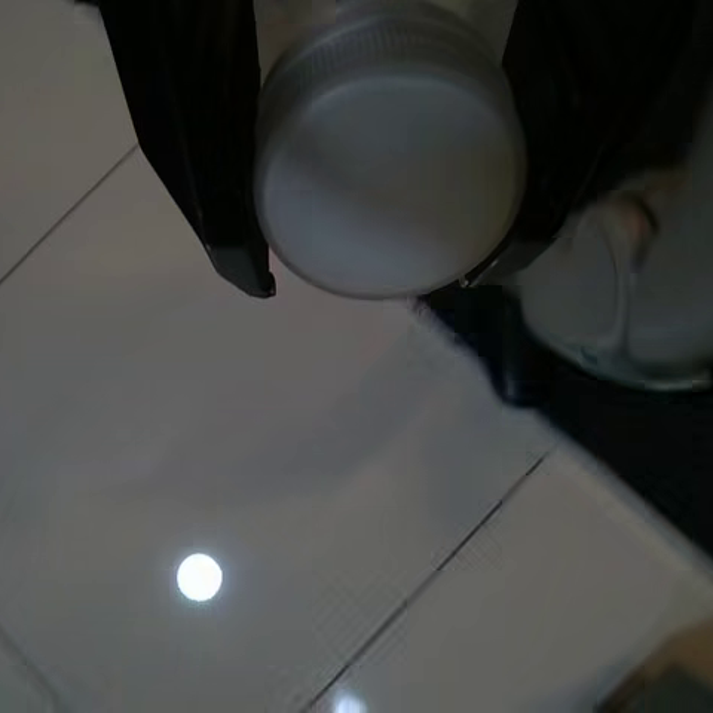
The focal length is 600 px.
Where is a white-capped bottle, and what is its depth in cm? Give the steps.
Location: (391, 164)
Edge pixels: (256, 150), (525, 150)
Size in pixels = 525 − 256 = 269 px
Real size ≈ 3.3 cm
Distance from the camera = focal length × real size / size in pixels = 600 × 3.3 / 269 = 7.4 cm
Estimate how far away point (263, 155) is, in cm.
7.4
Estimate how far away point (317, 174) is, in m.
0.075
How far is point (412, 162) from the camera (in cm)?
7.4
